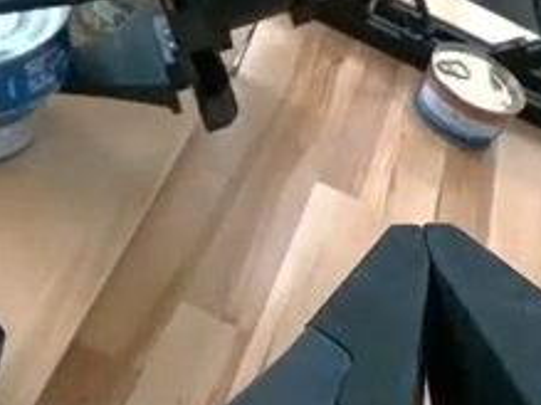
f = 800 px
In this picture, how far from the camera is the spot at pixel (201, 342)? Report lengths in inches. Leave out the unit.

17.2

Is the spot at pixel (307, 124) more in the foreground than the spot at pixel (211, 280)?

no

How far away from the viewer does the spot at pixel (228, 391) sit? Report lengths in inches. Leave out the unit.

16.6

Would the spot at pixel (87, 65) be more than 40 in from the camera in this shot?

no

